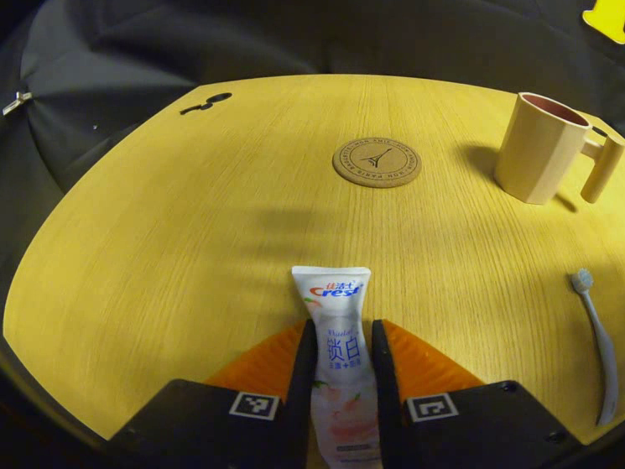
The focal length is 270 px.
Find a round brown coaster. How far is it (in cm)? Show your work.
Location: (376, 162)
Endpoints: (333, 162), (419, 162)
Apparent span = 419 − 333 = 86 px
Actual span ≈ 9.7 cm
Distance from the camera = focal length × actual span ÷ apparent span = 270 × 9.7 ÷ 86 = 30.5 cm
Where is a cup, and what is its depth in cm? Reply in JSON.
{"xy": [544, 143], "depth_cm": 18.7}
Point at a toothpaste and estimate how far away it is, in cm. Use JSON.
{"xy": [331, 288], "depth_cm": 14.7}
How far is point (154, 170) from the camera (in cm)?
29.3
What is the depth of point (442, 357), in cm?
10.1
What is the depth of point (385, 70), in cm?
50.3
